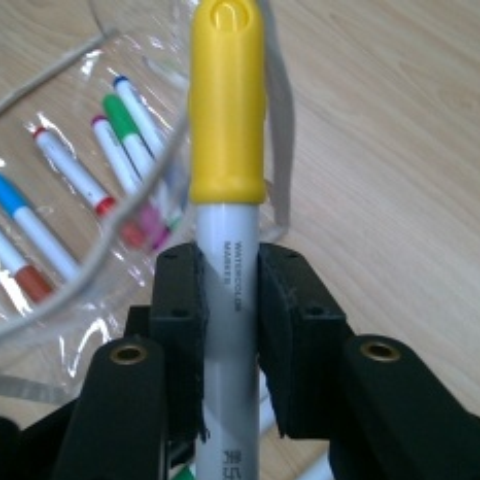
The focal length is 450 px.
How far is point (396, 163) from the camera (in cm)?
34.1
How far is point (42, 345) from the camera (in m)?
0.320
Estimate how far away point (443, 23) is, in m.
0.377
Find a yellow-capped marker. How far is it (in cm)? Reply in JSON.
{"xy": [227, 77], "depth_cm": 9.8}
